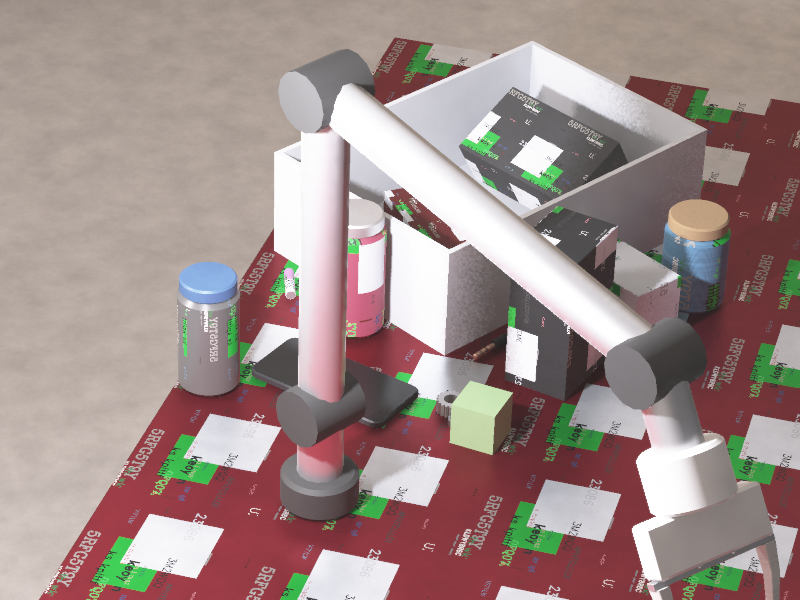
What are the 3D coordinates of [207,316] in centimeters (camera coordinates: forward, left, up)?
(273.7, 18.4, -1.6)

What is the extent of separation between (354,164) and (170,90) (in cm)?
194.9

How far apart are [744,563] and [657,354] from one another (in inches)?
16.47

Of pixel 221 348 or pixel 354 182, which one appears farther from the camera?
pixel 354 182

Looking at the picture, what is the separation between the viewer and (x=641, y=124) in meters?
3.089

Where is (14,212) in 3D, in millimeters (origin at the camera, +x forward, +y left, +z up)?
(4600, 620, 141)

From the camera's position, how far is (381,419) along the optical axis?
275.8cm

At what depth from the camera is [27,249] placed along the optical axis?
14.791ft

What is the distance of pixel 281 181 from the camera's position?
296.8 centimetres

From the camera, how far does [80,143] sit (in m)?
4.790

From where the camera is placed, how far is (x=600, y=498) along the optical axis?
267.6 cm

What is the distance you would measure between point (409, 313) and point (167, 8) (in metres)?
2.423

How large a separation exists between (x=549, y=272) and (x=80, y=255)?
228.2cm

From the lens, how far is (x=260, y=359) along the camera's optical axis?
2852 mm

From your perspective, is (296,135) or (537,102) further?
(296,135)

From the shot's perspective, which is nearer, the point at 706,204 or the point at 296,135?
the point at 706,204

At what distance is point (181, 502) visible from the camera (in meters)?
2.652
